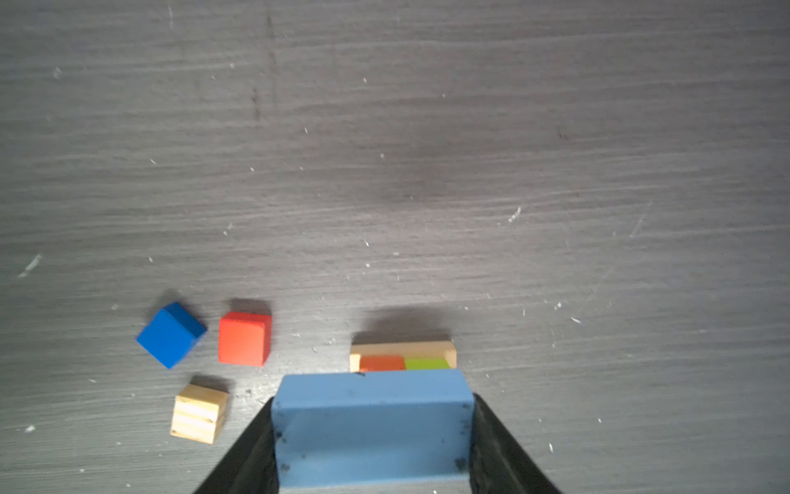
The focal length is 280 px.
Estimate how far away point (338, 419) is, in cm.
7.1
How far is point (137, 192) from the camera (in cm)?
19.1
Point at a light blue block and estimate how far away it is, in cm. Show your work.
Location: (371, 427)
Edge pixels: (274, 432), (471, 424)
Apparent size = sqrt((471 - 274)^2 + (432 - 424)^2) = 197 px
Actual size ≈ 5.1 cm
Distance from the camera = focal length * actual size / apparent size = 280 * 5.1 / 197 = 7.2 cm
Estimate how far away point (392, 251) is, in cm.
19.7
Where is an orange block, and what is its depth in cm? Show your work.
Location: (245, 330)
Edge pixels: (219, 336), (269, 341)
Apparent size = sqrt((269 - 219)^2 + (341 - 336)^2) = 50 px
Actual size ≈ 3.3 cm
Distance from the camera = focal length * actual size / apparent size = 280 * 3.3 / 50 = 18.5 cm
